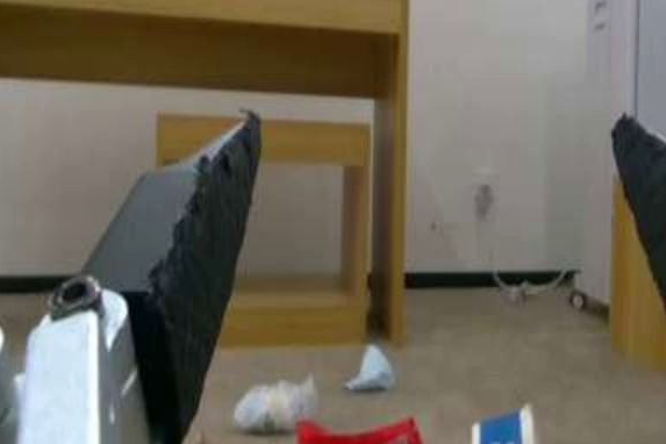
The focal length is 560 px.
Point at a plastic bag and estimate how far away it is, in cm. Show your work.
Position in the image: (270, 408)
Opposite edges: (234, 414), (316, 400)
Apparent size = sqrt((316 - 234)^2 + (414 - 400)^2) = 83 px
Actual size: about 15.9 cm
Depth = focal length * actual size / apparent size = 560 * 15.9 / 83 = 107.3 cm
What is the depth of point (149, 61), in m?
1.751
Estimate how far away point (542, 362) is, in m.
1.521
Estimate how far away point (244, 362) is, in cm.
142.1
